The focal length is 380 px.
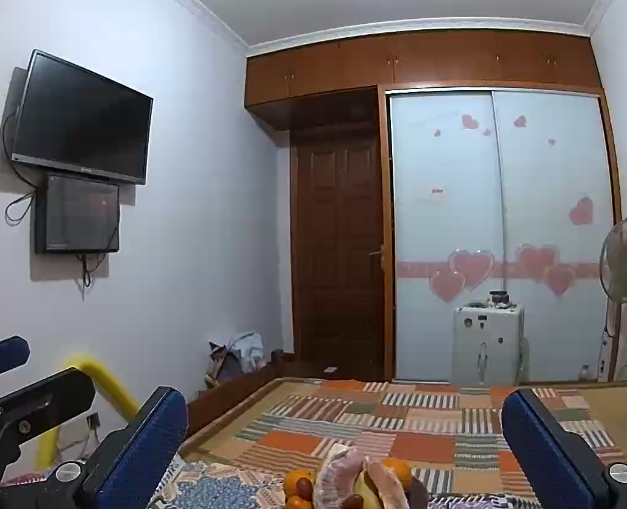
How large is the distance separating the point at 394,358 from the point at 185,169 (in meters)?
1.73

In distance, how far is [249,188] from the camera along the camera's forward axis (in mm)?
2806

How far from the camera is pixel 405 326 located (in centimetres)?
231.1

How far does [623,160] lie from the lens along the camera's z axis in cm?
169.4

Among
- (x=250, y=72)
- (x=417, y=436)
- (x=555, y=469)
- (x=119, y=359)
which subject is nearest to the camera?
(x=555, y=469)

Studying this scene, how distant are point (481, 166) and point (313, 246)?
1.53 meters

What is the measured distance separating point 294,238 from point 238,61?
5.092ft

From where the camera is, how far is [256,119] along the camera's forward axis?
9.478 feet

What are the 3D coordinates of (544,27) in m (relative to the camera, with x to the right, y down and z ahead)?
(1.549, -1.643, 1.917)

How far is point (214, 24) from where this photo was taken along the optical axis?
2197 mm

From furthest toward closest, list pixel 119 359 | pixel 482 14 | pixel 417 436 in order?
pixel 482 14 > pixel 119 359 > pixel 417 436

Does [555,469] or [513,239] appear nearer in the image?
[555,469]

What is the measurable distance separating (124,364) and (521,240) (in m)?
2.28

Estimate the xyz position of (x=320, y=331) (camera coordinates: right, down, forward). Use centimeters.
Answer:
(5.6, 64.9, 313.1)

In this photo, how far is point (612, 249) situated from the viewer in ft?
4.61

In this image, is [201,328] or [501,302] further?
[201,328]

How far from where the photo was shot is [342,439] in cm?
102.5

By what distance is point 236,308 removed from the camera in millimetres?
2551

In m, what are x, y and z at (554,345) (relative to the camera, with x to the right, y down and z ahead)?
(1.481, 0.535, 1.933)

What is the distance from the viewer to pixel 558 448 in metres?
0.07

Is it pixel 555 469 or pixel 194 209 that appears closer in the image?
pixel 555 469

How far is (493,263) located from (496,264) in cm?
2.1

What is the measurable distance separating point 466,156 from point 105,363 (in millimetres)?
2300
